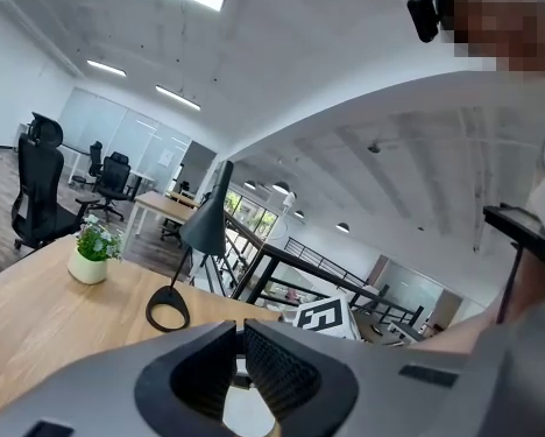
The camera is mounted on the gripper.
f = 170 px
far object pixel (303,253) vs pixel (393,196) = pixel (303,253)
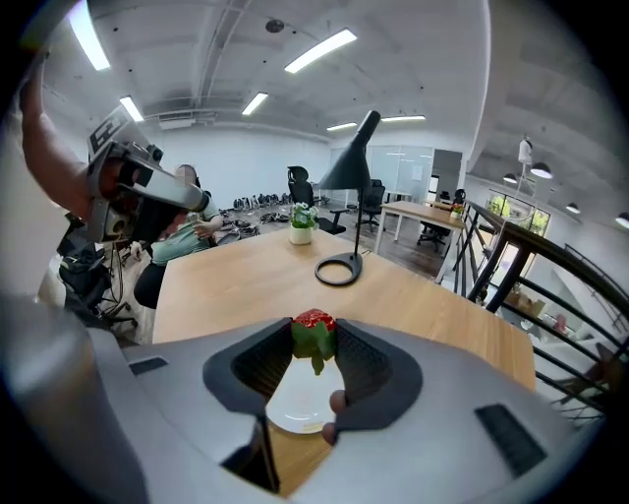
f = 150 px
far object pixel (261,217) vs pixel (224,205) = pixel (224,205)
